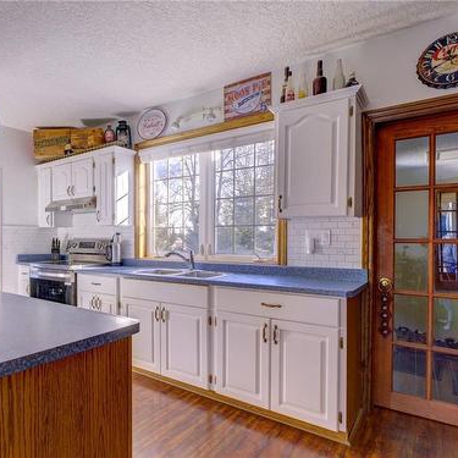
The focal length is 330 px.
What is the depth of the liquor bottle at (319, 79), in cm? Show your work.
Opposite edges: (319, 59), (319, 94)
Actual span ≈ 23.0 cm
Span in pixels = 94 − 59 = 35 px
Depth = focal length × actual span / span in pixels = 330 × 23.0 / 35 = 216.9 cm
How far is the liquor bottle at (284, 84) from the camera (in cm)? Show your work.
Opposite edges: (288, 66), (282, 103)
Actual span ≈ 27.3 cm
Span in pixels = √((288 − 282)² + (103 − 66)²) = 37 px
Depth = focal length × actual span / span in pixels = 330 × 27.3 / 37 = 243.5 cm
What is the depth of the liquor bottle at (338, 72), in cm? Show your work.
Opposite edges: (340, 58), (337, 89)
Actual span ≈ 20.5 cm
Span in pixels = √((340 − 337)² + (89 − 58)²) = 31 px
Depth = focal length × actual span / span in pixels = 330 × 20.5 / 31 = 218.2 cm
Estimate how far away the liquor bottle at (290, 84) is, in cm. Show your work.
Opposite edges: (290, 71), (290, 101)
Actual span ≈ 21.3 cm
Span in pixels = 101 − 71 = 30 px
Depth = focal length × actual span / span in pixels = 330 × 21.3 / 30 = 234.3 cm
